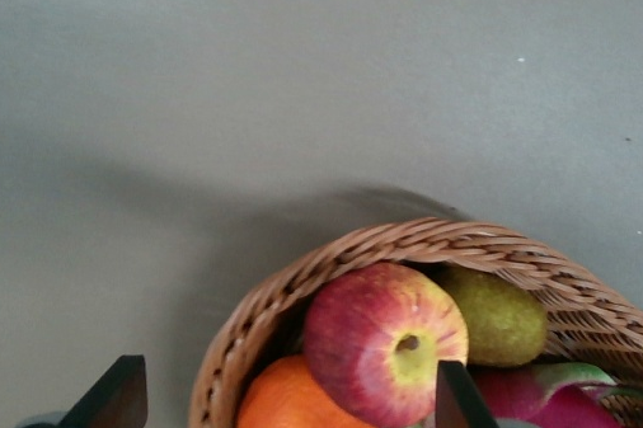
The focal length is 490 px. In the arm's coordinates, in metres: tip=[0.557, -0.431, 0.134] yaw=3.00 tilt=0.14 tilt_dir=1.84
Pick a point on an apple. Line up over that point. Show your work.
Apple: pixel (386, 343)
Where the gripper would land: (292, 299)
Error right in the image ≈ 0.039 m
Error up in the image ≈ -0.005 m
Image right, in the arm's axes = (cos(yaw), sin(yaw)) = (cos(3.00), sin(3.00)) = (-0.990, 0.141)
Image up, in the arm's axes = (-sin(yaw), cos(yaw)) = (-0.141, -0.990)
Move = error right * image right + error up * image up = 0.039 * (-0.990, 0.141) + (-0.005) * (-0.141, -0.990) = (-0.038, 0.010) m
Goal = tip + move = (0.557, -0.431) + (-0.038, 0.010) = (0.519, -0.421) m
Length of the move = sqrt((-0.038)^2 + 0.010^2) = 0.039 m
Lined up to begin with (within 0.02 m)? 0.039 >= 0.02, so no
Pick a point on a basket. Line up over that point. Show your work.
Basket: pixel (522, 262)
Where the gripper would land: (292, 299)
Error right in the image ≈ 0.114 m
Error up in the image ≈ 0.012 m
Image right, in the arm's axes = (cos(yaw), sin(yaw)) = (cos(3.00), sin(3.00)) = (-0.990, 0.141)
Image up, in the arm's axes = (-sin(yaw), cos(yaw)) = (-0.141, -0.990)
Move = error right * image right + error up * image up = 0.114 * (-0.990, 0.141) + 0.012 * (-0.141, -0.990) = (-0.115, 0.004) m
Goal = tip + move = (0.557, -0.431) + (-0.115, 0.004) = (0.442, -0.427) m
Length of the move = sqrt((-0.115)^2 + 0.004^2) = 0.115 m
Lined up to begin with (within 0.02 m)? 0.115 >= 0.02, so no
